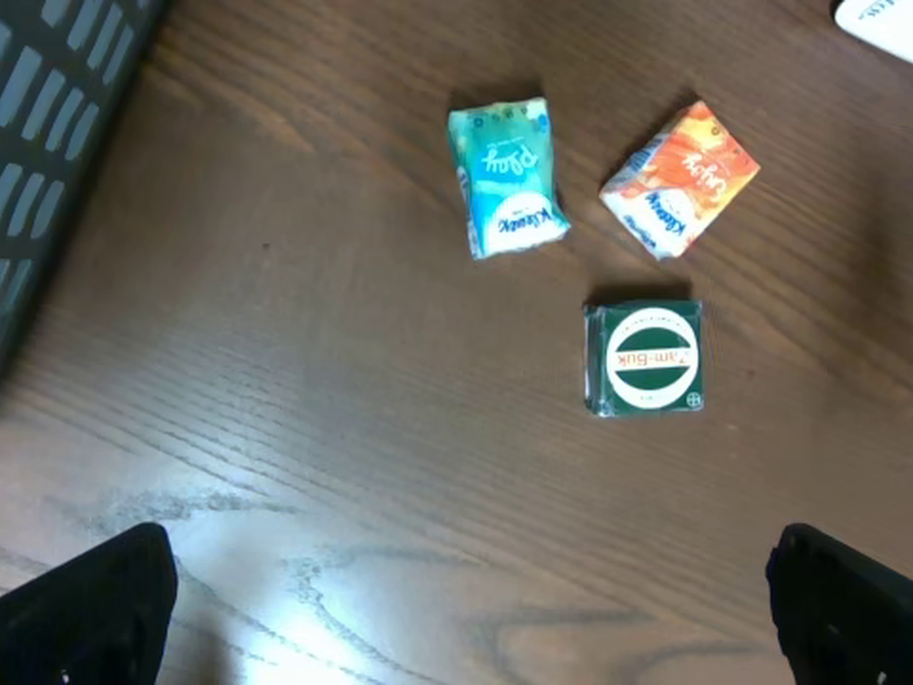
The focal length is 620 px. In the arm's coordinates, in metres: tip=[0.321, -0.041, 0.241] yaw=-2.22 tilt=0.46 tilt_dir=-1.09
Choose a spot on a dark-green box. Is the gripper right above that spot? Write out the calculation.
Dark-green box: at (641, 333)
Going straight down, the gripper lands at: (370, 385)
Error right in the picture ≈ 0.145 m
Error up in the picture ≈ 0.030 m
Picture right, in the arm's axes = (cos(yaw), sin(yaw)) = (cos(-2.22), sin(-2.22)) = (-0.605, -0.797)
Picture up, in the arm's axes = (-sin(yaw), cos(yaw)) = (0.797, -0.605)
Move = error right · picture right + error up · picture up = 0.145 · (-0.605, -0.797) + 0.030 · (0.797, -0.605) = (-0.064, -0.134) m
New position = tip + move = (0.321, -0.041) + (-0.064, -0.134) = (0.257, -0.175) m
Distance to move = √((-0.064)² + (-0.134)²) = 0.148 m
Lined up (within 0.02 m)? 0.148 ≥ 0.02, so no
